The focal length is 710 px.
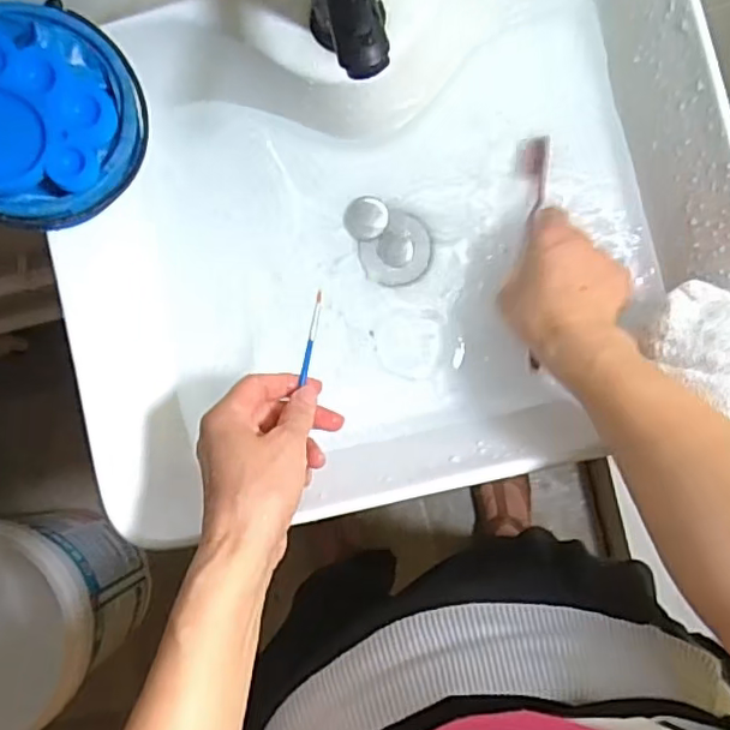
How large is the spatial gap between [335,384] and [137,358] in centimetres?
15.2

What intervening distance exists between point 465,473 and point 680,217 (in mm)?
240

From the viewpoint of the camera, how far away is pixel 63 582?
101.1cm

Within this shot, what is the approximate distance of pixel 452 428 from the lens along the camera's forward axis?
0.535m

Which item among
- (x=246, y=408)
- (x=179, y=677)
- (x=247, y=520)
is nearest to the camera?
(x=179, y=677)

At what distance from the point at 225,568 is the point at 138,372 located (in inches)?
8.28

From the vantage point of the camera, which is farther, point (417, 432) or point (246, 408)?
point (417, 432)

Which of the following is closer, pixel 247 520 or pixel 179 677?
pixel 179 677

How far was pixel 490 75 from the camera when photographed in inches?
22.11

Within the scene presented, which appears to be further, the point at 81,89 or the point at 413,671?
the point at 81,89

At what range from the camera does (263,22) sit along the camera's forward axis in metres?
0.484

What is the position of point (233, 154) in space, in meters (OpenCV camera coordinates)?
(-0.106, -0.170, 0.575)

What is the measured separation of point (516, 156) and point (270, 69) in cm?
20.3

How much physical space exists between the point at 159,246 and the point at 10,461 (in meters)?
0.990

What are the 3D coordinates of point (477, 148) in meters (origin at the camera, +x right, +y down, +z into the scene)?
(0.090, -0.173, 0.571)

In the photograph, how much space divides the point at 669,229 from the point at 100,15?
1.412ft

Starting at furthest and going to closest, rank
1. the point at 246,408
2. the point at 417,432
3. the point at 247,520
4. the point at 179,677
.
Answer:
the point at 417,432 → the point at 246,408 → the point at 247,520 → the point at 179,677

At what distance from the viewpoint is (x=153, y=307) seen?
551mm

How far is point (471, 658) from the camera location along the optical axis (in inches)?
14.15

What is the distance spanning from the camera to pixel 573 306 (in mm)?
463

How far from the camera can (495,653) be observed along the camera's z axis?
363 millimetres

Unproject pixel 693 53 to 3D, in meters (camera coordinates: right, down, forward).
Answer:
(0.214, -0.203, 0.466)

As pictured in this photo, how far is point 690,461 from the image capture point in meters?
0.345
